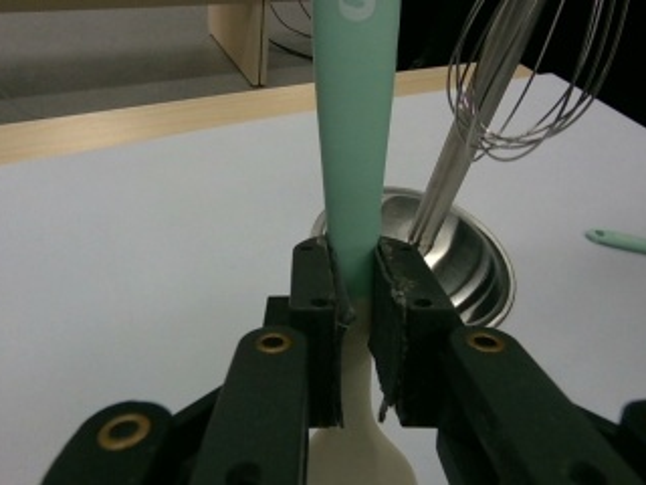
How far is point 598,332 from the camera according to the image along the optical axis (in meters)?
0.30

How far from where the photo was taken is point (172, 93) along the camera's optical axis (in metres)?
1.75

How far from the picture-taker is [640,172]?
0.45 m

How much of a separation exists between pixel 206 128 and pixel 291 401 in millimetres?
413

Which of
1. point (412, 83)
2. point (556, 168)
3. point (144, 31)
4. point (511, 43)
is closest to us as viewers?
point (511, 43)

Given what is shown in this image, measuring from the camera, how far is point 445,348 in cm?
7.3

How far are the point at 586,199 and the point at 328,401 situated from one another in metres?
0.41

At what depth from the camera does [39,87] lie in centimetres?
163.8

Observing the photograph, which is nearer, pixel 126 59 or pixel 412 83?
pixel 412 83

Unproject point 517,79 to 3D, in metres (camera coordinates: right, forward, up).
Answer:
(0.257, 0.580, 0.215)

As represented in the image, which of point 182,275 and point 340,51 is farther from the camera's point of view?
point 182,275

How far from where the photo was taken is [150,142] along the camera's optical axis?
37.1 cm

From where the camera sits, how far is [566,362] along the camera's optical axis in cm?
27.7

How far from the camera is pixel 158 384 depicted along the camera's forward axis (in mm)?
229

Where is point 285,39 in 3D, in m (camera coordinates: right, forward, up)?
(-0.186, 2.163, 1.006)

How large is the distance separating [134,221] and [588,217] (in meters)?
0.37

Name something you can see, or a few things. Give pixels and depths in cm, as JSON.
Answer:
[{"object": "spatula", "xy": [354, 130], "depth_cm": 8.0}]

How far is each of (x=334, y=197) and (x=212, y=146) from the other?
316mm
